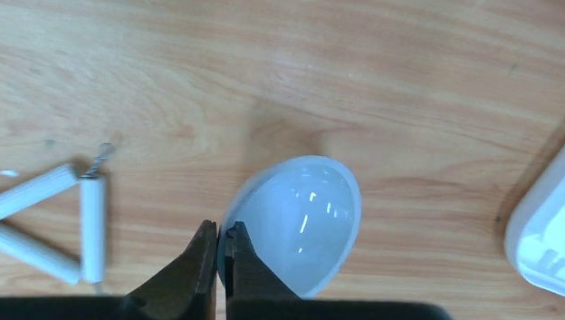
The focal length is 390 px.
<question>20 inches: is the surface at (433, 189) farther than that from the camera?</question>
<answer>No.</answer>
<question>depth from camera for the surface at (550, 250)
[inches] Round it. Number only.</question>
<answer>9</answer>
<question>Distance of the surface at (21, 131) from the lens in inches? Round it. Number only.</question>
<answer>6</answer>
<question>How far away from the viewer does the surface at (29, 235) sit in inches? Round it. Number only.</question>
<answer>7</answer>
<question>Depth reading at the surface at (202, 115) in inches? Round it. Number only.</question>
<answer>7</answer>
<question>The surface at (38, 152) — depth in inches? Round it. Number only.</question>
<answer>7</answer>
